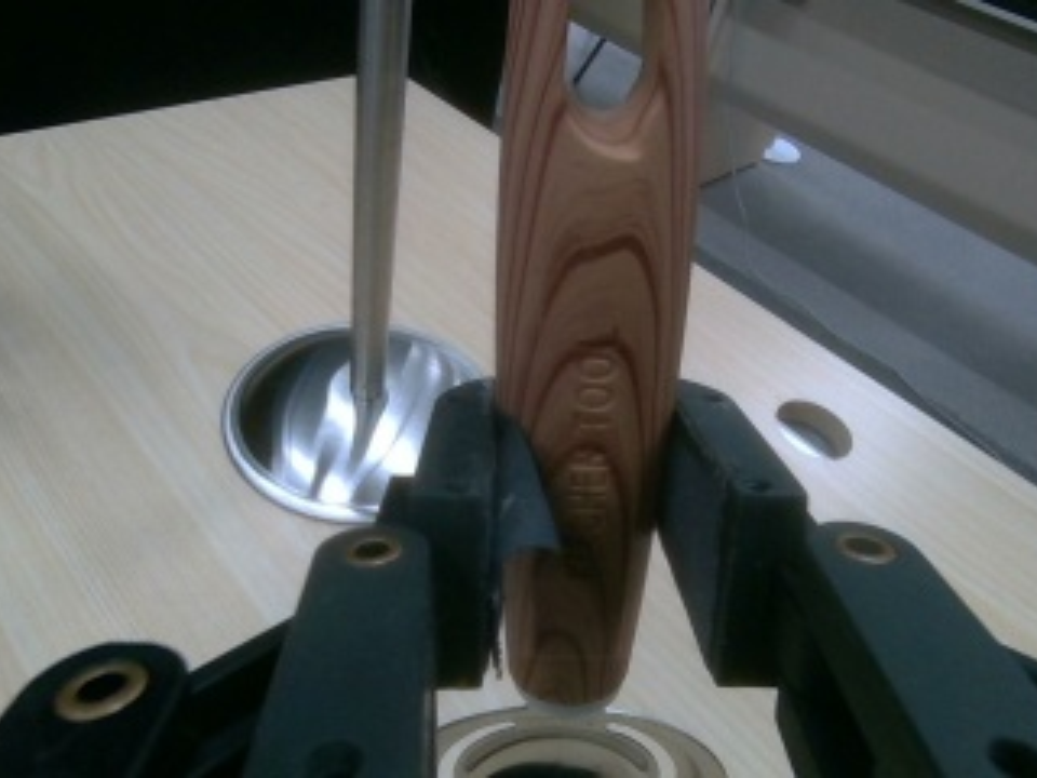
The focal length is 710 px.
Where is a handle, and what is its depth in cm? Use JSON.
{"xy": [597, 166], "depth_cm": 8.1}
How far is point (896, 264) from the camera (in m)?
1.851
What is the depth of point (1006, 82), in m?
1.226
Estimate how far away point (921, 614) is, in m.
0.061
